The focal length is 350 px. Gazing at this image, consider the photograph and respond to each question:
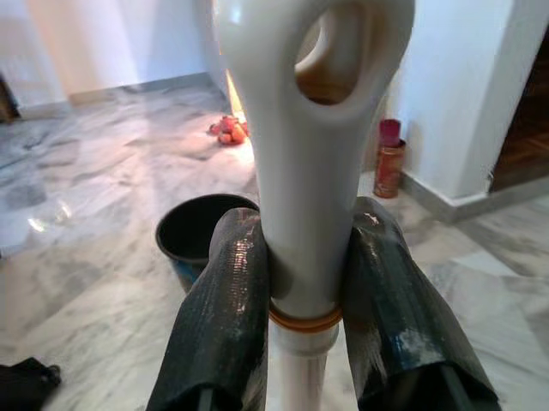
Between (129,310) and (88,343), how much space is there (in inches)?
5.16

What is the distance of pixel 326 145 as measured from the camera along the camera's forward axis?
0.205 ft

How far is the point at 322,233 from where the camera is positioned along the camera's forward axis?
0.07 m

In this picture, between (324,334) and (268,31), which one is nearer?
(268,31)

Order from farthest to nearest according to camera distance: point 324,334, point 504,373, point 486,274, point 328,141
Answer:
point 486,274 > point 504,373 > point 324,334 > point 328,141

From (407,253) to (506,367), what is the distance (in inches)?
39.69

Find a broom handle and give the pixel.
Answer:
[304, 163]

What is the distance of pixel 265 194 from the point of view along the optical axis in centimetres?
7.1

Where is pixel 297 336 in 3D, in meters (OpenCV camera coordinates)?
(0.005, 0.036, 0.095)

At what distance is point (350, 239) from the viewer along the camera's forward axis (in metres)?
0.08

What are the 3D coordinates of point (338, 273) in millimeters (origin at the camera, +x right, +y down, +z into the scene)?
(14, 16, 84)

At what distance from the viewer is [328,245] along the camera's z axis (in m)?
0.08

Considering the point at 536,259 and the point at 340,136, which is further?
the point at 536,259

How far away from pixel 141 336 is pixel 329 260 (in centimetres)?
102.6

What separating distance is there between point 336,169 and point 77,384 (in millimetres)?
1063

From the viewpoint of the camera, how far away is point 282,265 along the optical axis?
3.10 inches

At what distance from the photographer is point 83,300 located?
1078 millimetres

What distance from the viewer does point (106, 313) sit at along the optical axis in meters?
1.03
